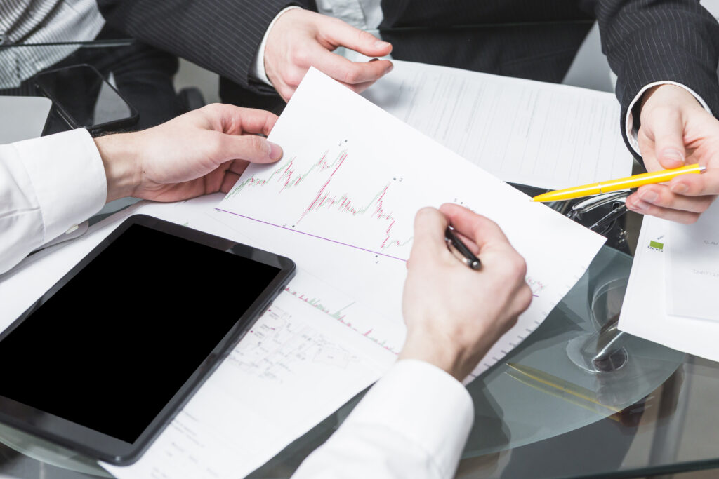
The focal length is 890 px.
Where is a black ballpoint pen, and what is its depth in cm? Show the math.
Position in the image: (460, 250)
Edge pixels: (444, 230), (478, 268)
Apparent span = sqrt((478 - 444)^2 + (268 - 230)^2) = 51 px
Actual span ≈ 3.6 cm
Depth = focal length * actual span / apparent span = 890 * 3.6 / 51 = 62.8 cm
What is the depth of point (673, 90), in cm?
77.5
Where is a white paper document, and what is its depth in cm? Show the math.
Position in the image: (381, 202)
Edge pixels: (248, 167), (582, 273)
Apparent span = sqrt((582 - 248)^2 + (273 - 167)^2) = 350 px
Actual span ≈ 28.3 cm
Depth = focal length * actual span / apparent span = 890 * 28.3 / 350 = 72.0 cm
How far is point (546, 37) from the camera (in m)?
1.031
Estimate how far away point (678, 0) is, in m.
0.848
